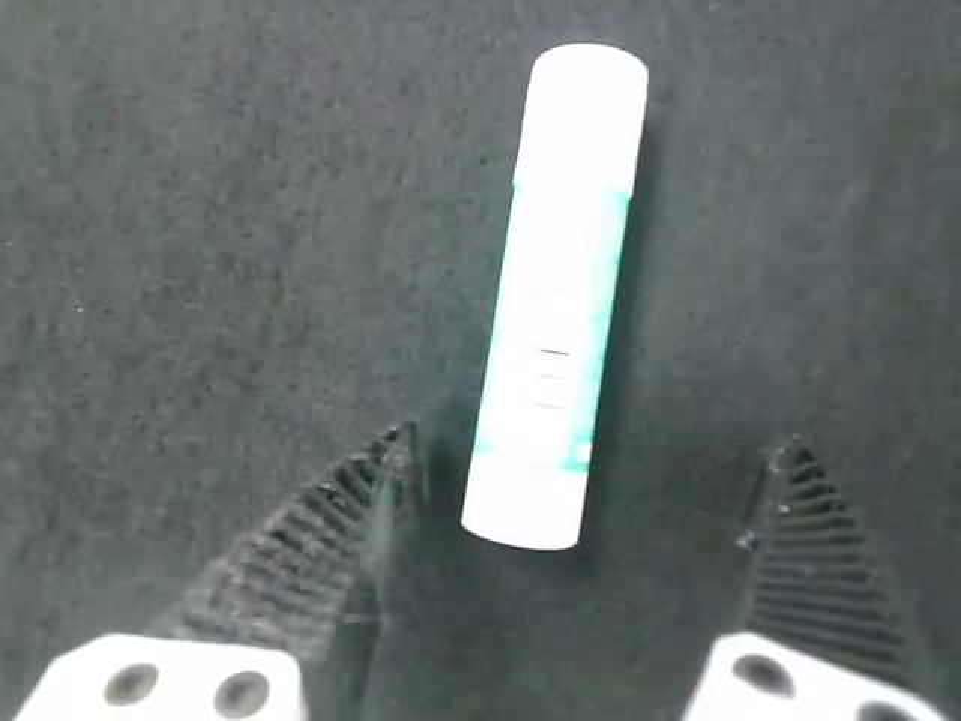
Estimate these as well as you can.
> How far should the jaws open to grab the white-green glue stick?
About 2.4 cm.
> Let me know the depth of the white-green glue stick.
About 13.4 cm.
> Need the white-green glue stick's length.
About 10.1 cm.
